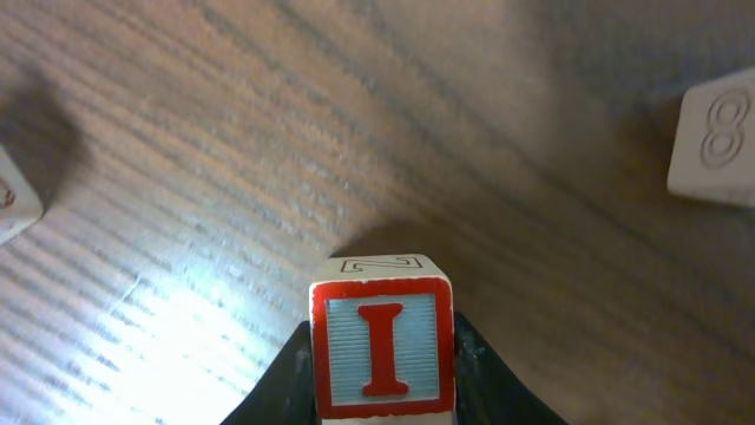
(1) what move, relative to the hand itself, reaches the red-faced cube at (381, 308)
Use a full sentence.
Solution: My fingers reach the red-faced cube at (381, 308) once I move 2 mm right, 22 mm up and 10 mm back.
